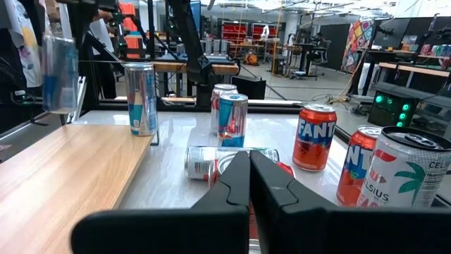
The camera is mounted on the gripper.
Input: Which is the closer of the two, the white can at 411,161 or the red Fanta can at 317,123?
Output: Should be the white can.
